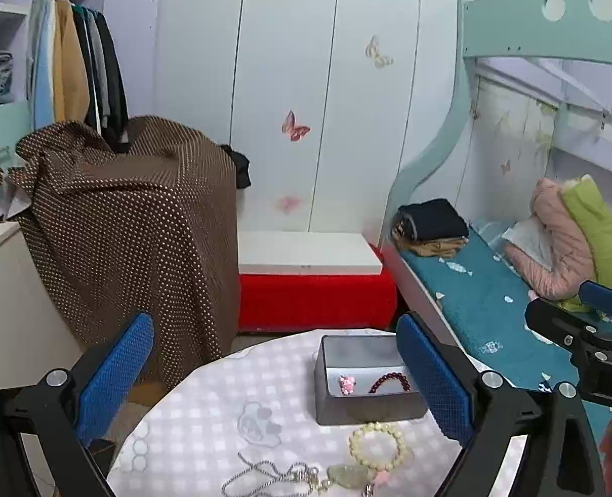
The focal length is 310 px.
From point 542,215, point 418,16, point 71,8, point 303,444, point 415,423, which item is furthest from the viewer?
point 542,215

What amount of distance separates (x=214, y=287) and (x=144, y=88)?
0.901 metres

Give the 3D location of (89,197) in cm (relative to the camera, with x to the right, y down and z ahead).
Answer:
(-47.6, -10.8, 56.0)

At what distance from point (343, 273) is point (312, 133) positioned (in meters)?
0.619

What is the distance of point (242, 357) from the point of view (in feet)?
1.345

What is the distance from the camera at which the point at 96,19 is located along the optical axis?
0.708m

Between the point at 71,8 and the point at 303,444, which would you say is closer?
the point at 303,444

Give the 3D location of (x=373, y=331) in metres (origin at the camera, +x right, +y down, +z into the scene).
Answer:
(0.112, 0.136, 0.488)

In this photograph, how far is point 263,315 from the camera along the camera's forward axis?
1.279 meters

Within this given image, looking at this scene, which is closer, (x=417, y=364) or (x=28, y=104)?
(x=417, y=364)

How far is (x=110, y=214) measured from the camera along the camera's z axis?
580 millimetres

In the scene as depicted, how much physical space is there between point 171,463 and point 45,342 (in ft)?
2.275

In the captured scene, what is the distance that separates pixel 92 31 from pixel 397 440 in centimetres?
137.1

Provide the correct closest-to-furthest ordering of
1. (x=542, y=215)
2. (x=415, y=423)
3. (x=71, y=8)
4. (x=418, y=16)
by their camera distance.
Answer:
(x=415, y=423) → (x=71, y=8) → (x=418, y=16) → (x=542, y=215)

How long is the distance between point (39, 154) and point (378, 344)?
33.69 inches

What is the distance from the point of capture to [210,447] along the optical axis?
284 mm

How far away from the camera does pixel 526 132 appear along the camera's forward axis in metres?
1.395

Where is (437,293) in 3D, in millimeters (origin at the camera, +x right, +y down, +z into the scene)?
(497, 173, 1096)

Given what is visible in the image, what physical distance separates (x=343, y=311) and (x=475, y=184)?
1000 mm

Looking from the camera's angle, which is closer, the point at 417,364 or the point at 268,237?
the point at 417,364

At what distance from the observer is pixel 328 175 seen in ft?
4.596

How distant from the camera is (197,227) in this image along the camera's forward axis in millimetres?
668

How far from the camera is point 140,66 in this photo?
97.2 centimetres
